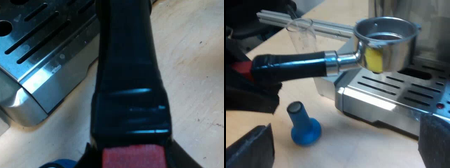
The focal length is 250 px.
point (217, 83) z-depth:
29.5cm
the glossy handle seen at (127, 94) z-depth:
8.1cm
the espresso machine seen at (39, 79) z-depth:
22.9cm
